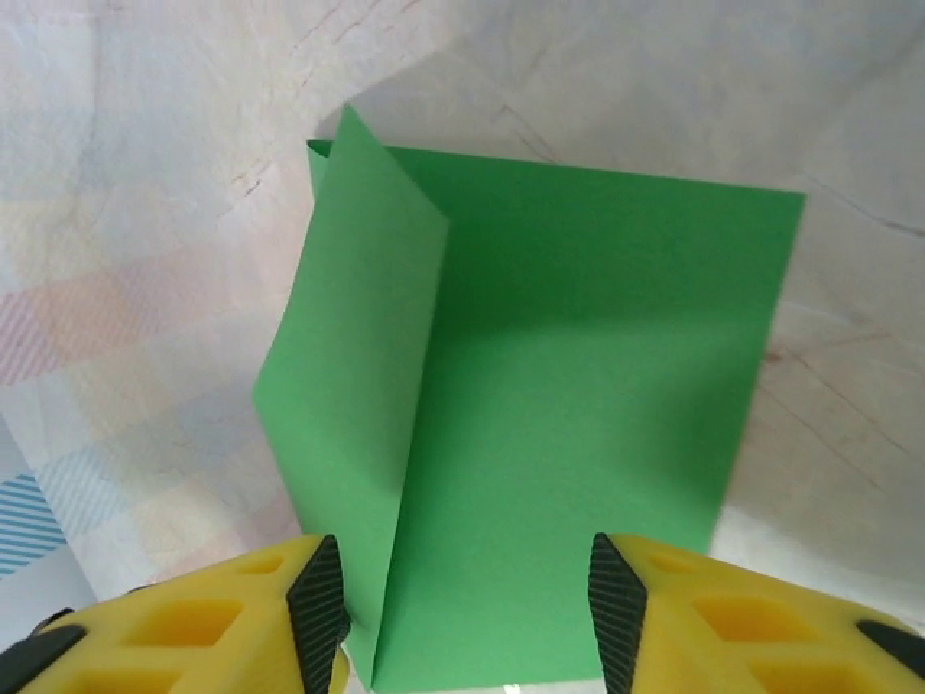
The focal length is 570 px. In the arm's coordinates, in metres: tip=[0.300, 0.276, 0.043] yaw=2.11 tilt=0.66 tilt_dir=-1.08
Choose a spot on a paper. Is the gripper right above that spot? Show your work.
Paper: at (578, 420)
Where the gripper would land: (554, 473)
Error right in the picture ≈ 0.004 m
Error up in the picture ≈ 0.013 m
Picture right, in the arm's axes = (cos(yaw), sin(yaw)) = (cos(2.11), sin(2.11)) = (-0.513, 0.858)
Picture up, in the arm's axes = (-sin(yaw), cos(yaw)) = (-0.858, -0.513)
Move = error right × picture right + error up × picture up = 0.004 × (-0.513, 0.858) + 0.013 × (-0.858, -0.513) = (-0.013, -0.003) m
Goal = tip + move = (0.300, 0.276) + (-0.013, -0.003) = (0.287, 0.273) m
Distance to move = √((-0.013)² + (-0.003)²) = 0.013 m
Lined up (within 0.02 m)? 0.013 < 0.02, so yes
